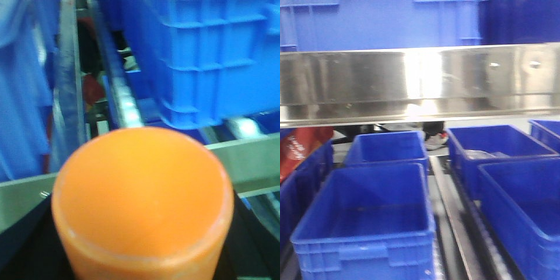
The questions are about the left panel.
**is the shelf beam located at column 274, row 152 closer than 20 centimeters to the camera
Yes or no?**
no

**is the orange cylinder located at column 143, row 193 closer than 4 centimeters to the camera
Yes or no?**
no

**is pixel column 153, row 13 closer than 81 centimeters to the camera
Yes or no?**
yes

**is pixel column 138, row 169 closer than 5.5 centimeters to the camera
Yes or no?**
no

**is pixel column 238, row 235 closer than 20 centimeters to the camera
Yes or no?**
yes

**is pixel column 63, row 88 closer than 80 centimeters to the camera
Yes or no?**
yes

